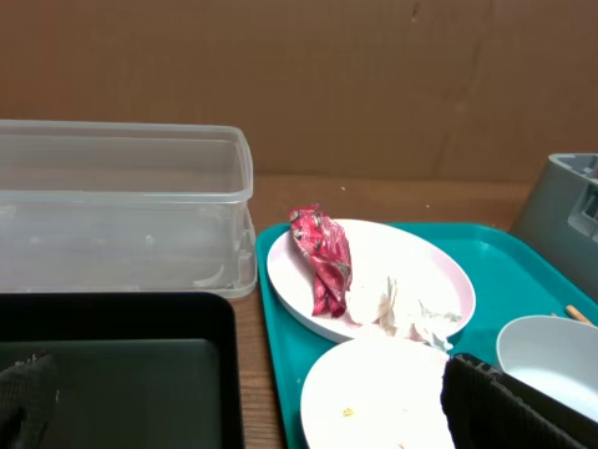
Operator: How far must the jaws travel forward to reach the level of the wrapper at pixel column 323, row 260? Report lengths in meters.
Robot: approx. 0.250 meters
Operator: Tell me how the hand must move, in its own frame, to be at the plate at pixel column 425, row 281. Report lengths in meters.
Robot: 0.167 meters to the right / 0.146 meters down / 0.254 meters forward
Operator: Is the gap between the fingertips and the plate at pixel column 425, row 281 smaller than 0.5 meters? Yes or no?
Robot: yes
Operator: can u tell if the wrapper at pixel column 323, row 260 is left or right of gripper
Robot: right
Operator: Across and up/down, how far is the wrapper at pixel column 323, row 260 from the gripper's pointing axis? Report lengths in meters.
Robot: 0.066 meters to the right / 0.120 meters down
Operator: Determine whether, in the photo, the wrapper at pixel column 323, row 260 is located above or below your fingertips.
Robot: above
